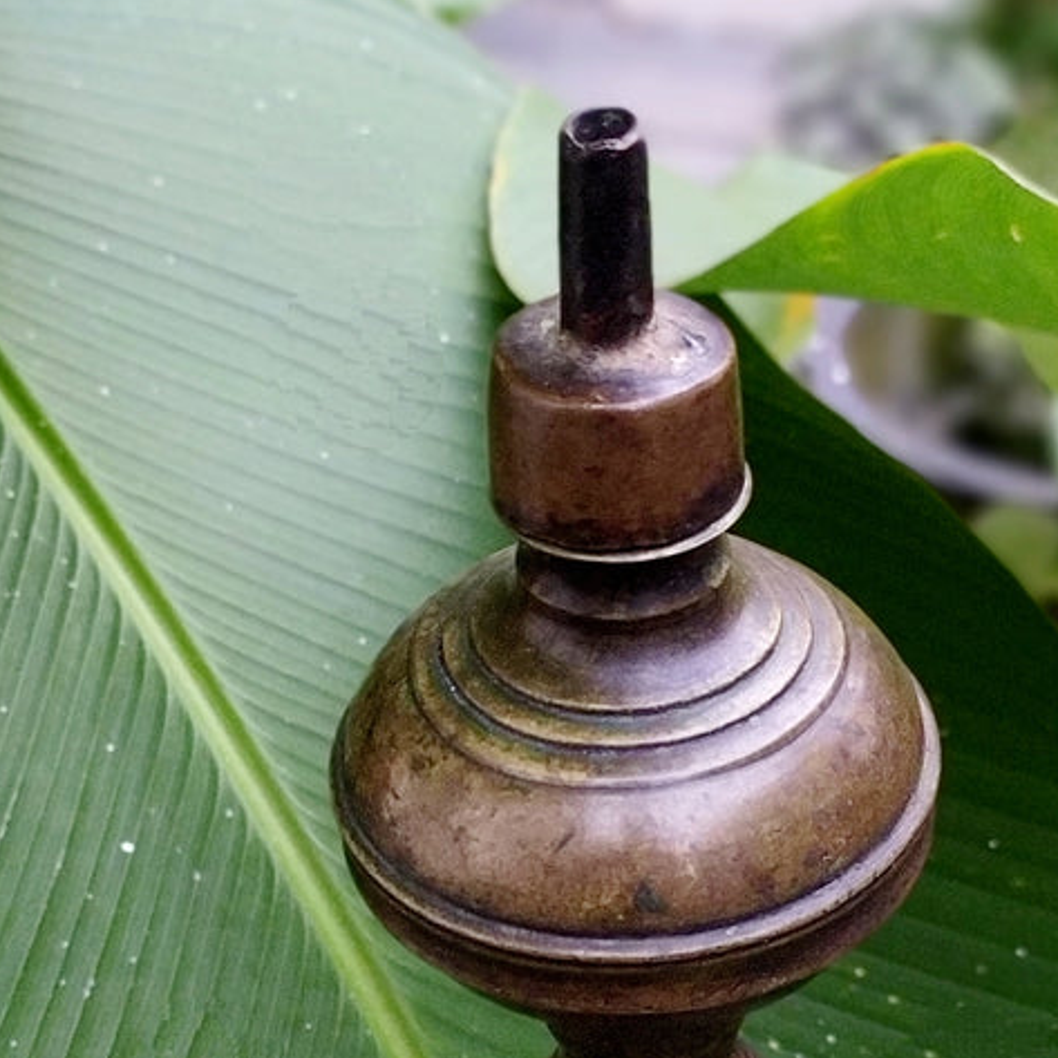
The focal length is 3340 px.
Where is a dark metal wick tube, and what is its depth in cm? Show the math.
Pixel: (602, 227)
Endpoints: (600, 108), (607, 343)
Size in the image = √((607 − 600)² + (343 − 108)²) = 235 px
Physical size ≈ 2.4 cm
Distance from the camera = focal length × physical size / size in the image = 3340 × 2.4 / 235 = 34.1 cm
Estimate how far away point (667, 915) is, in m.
0.35
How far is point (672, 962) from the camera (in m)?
0.35
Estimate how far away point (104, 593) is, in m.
0.49
